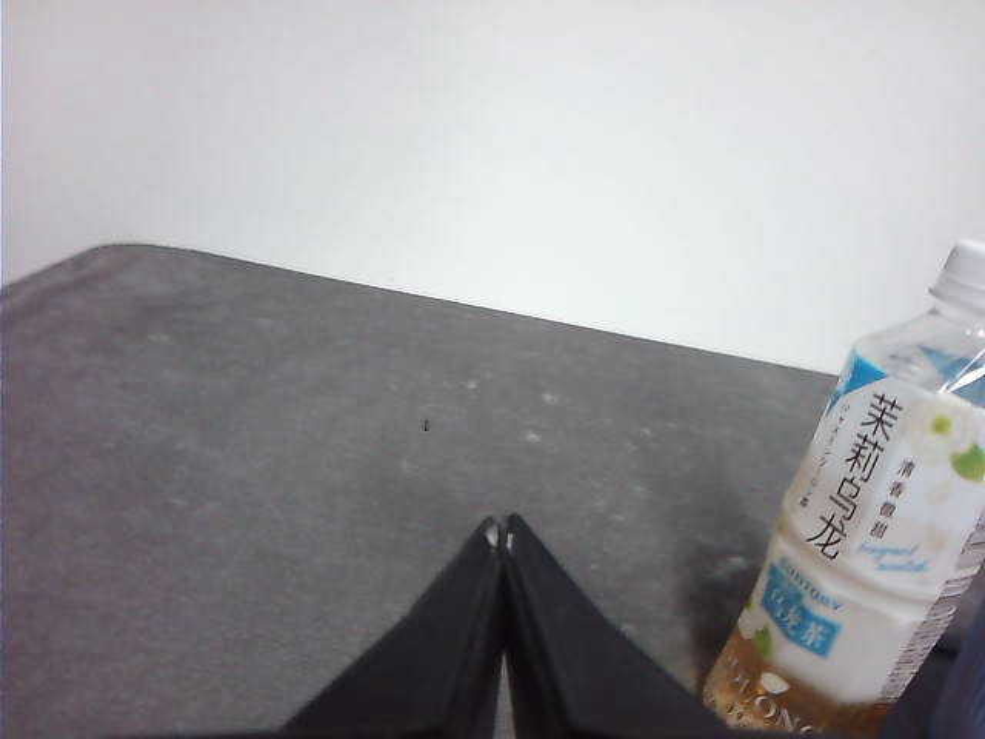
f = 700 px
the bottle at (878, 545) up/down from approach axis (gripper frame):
down 2.5 inches
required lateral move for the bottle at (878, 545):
right
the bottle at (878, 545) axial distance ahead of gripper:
3.5 inches
